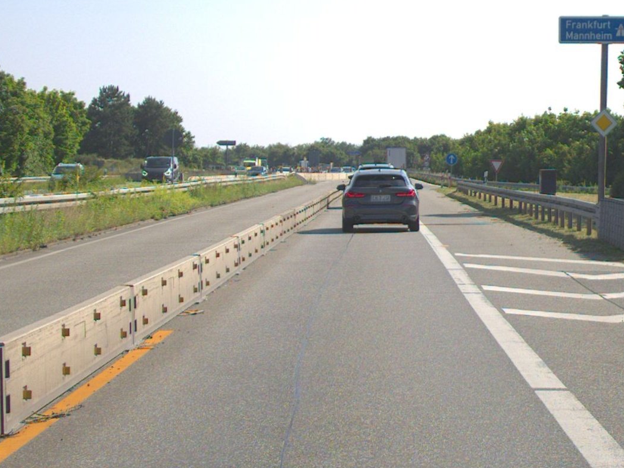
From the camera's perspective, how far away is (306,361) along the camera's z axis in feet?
53.6

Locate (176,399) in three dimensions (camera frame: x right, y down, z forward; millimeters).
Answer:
(-919, 1117, 13960)

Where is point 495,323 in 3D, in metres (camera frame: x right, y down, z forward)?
(1.80, 0.87, 19.94)

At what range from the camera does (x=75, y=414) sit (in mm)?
12975

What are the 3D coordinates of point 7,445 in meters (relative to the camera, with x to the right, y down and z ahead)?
(-1.69, 1.17, 11.44)

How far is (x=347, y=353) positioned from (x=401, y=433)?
505 cm

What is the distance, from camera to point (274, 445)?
1136 cm

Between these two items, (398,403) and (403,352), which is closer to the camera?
(398,403)

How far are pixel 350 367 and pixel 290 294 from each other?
9.14 metres

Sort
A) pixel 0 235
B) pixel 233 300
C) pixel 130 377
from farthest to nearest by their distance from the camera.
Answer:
pixel 0 235, pixel 233 300, pixel 130 377

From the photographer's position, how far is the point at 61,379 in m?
13.1

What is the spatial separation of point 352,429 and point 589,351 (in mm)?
5471

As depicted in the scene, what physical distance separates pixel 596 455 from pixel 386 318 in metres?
9.84

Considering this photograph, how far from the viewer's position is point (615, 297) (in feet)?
79.5

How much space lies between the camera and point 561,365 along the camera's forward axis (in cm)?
1587

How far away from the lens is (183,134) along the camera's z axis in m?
79.1

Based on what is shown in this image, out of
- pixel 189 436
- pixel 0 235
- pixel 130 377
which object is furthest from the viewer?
pixel 0 235

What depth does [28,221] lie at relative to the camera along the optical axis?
37616 mm

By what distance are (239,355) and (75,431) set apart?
497 centimetres

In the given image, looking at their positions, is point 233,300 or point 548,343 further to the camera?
point 233,300

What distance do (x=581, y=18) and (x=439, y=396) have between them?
144 ft

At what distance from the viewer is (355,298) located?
2380 cm

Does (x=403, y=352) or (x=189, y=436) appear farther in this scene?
(x=403, y=352)
